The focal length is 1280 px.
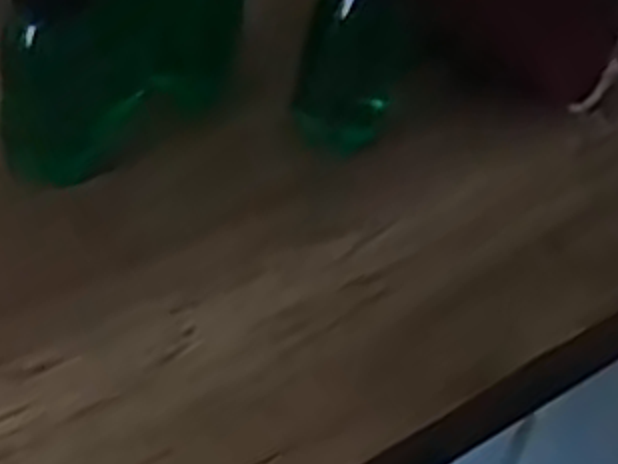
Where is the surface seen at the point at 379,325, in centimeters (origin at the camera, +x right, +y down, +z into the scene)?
(2.5, 3.4, 47.8)

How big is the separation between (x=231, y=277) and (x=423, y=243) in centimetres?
8.2

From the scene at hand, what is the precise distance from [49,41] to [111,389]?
0.440ft

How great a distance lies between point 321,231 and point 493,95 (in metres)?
0.118

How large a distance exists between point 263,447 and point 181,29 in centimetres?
19.5

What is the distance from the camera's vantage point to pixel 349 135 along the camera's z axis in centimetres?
54.3

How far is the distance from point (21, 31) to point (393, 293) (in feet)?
0.553

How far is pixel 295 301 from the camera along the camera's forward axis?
47.8cm

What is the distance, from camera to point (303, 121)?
0.541 metres

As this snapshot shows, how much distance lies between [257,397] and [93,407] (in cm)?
5.8

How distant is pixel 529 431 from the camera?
121.5 centimetres

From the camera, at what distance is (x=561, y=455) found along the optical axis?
1.212 meters

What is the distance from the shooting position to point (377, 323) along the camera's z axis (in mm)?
479

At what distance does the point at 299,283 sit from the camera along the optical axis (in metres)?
0.484

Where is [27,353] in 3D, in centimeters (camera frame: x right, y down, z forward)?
(-9.7, 4.1, 43.5)

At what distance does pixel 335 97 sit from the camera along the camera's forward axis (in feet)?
1.748

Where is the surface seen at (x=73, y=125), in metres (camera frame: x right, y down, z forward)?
(-0.092, -0.042, 0.498)

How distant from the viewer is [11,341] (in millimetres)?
436
